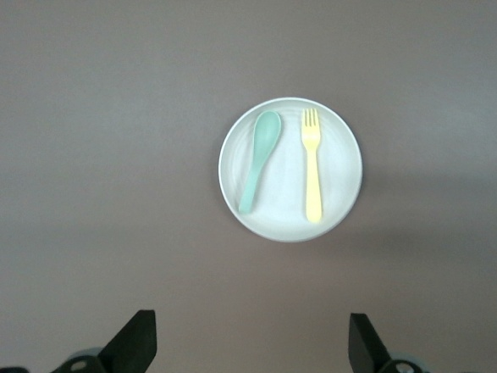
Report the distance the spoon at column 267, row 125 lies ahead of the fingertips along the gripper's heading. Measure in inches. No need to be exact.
Approximately 12 in.
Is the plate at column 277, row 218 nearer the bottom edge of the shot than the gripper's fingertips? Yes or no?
No.
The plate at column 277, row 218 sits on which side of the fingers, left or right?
Easy: right.
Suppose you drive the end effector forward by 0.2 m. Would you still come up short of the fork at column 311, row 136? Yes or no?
Yes.
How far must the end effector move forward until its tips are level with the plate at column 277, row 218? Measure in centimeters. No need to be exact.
The plate at column 277, row 218 is 33 cm ahead.
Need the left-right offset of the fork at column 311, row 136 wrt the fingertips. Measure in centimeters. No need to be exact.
6 cm to the right or so.
